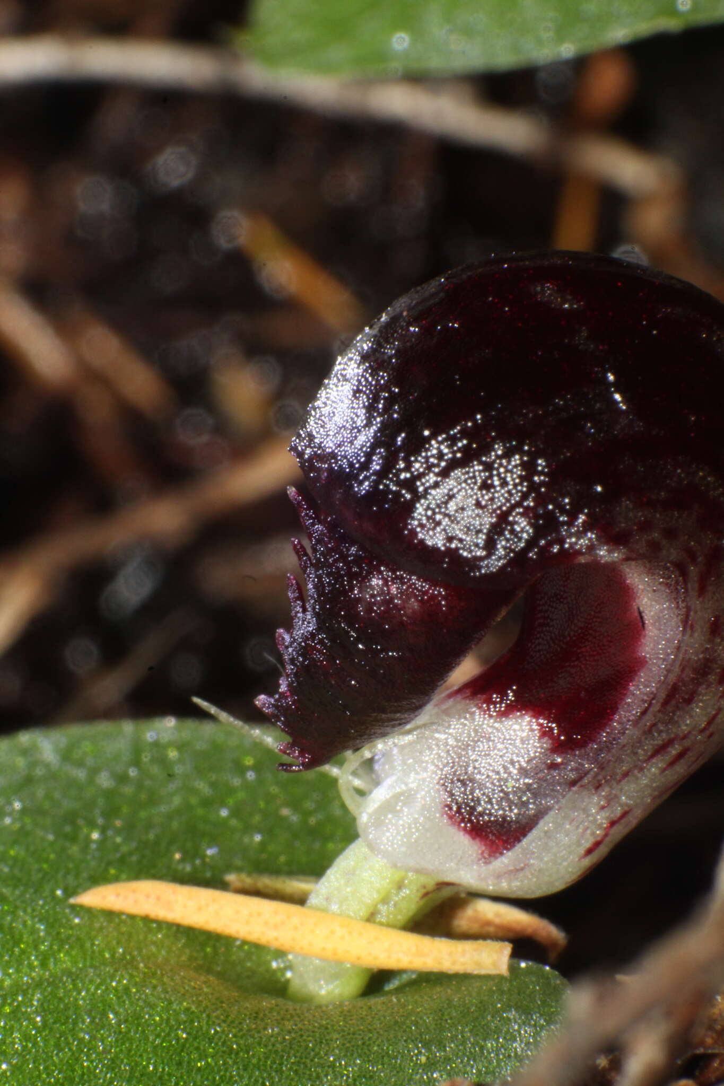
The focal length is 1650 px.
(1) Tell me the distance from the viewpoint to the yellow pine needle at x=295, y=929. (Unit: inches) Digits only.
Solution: 1.6
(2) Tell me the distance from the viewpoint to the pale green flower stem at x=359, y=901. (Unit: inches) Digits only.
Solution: 1.6
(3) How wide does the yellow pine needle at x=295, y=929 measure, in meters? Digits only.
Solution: 0.001
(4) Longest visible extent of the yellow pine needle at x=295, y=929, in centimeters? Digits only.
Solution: 1.1
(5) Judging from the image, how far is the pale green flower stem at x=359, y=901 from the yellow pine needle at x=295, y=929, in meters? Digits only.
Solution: 0.002
